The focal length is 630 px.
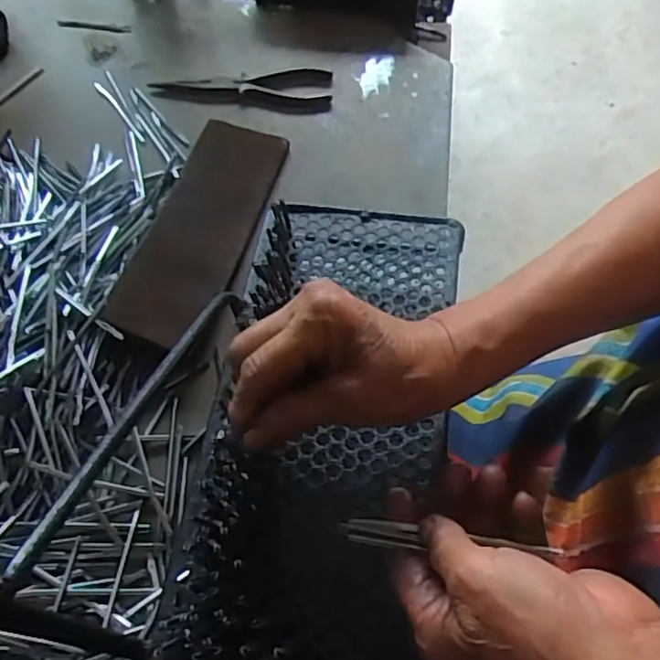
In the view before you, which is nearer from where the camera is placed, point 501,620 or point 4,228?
point 501,620

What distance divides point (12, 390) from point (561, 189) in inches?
42.96

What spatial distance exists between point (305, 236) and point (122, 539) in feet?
0.826

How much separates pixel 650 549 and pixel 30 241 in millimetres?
520

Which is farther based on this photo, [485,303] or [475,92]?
[475,92]

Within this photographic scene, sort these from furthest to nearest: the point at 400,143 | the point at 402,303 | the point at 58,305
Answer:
1. the point at 400,143
2. the point at 58,305
3. the point at 402,303

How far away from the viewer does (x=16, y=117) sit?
65.6cm

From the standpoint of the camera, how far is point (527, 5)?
1570 millimetres

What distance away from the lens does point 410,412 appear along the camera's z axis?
307mm

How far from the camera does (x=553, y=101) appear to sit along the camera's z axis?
1.382 meters

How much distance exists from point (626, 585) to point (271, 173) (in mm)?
459

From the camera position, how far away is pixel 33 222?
22.34 inches

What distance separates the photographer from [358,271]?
44.8 centimetres

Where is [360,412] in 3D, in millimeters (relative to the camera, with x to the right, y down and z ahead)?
(15, 40, 300)

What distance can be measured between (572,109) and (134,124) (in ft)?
3.511

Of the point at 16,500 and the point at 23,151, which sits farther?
the point at 23,151

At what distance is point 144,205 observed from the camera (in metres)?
0.574

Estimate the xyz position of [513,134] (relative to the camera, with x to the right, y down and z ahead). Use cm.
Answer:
(39.4, -41.9, 134.3)

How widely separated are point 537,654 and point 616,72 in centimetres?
150.2

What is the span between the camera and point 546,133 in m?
1.340

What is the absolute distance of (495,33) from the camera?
1.500 m

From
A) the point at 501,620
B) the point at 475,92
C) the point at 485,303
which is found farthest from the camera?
the point at 475,92

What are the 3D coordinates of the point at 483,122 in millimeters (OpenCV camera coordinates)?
(333, -450, 1358)
